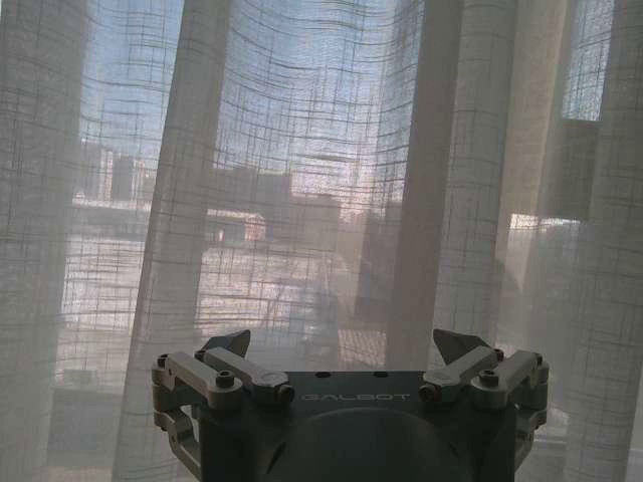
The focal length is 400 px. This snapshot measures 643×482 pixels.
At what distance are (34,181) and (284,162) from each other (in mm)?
207

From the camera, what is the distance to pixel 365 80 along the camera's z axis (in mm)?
353

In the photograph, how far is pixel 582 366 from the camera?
1.093 ft

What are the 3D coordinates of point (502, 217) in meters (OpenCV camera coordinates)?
(0.169, -0.027, 0.372)

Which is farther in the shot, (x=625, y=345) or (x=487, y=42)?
(x=625, y=345)

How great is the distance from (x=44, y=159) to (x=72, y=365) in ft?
0.606

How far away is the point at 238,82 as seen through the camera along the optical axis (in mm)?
326

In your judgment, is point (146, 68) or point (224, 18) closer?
point (224, 18)

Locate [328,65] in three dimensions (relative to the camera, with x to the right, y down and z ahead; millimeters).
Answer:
(4, -160, 349)

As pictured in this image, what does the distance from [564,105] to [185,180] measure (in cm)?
32.6

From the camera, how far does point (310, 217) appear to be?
0.352 meters

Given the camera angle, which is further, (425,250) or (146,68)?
(146,68)

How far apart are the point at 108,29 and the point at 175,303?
25.8 cm

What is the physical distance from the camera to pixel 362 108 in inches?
13.87

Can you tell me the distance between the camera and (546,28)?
0.358 metres

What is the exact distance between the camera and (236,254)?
336 millimetres

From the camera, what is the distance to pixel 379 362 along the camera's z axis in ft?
1.124

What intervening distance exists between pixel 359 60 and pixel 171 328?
27.7cm

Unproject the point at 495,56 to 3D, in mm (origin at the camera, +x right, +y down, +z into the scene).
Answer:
(122, -135, 280)

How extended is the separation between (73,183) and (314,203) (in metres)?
0.217

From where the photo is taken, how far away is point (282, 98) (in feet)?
1.138
